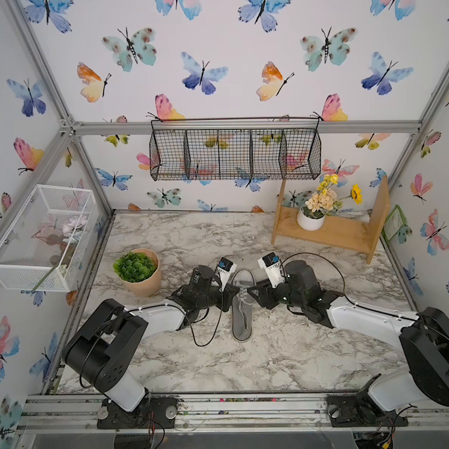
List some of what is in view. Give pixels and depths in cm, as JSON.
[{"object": "grey canvas sneaker", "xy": [241, 312], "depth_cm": 89.2}, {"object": "green plant in terracotta pot", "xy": [140, 268], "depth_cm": 90.5}, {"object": "wooden shelf rack", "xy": [362, 232], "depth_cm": 106.5}, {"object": "aluminium front rail", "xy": [36, 414], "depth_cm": 76.3}, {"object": "flowers in white pot", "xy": [325, 201], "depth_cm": 92.4}]
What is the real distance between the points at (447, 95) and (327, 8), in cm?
45.6
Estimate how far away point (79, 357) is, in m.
0.461
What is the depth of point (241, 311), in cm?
89.3
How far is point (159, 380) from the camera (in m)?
0.815
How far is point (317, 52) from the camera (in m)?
0.813
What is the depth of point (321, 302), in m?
0.657
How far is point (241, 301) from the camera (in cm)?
90.8
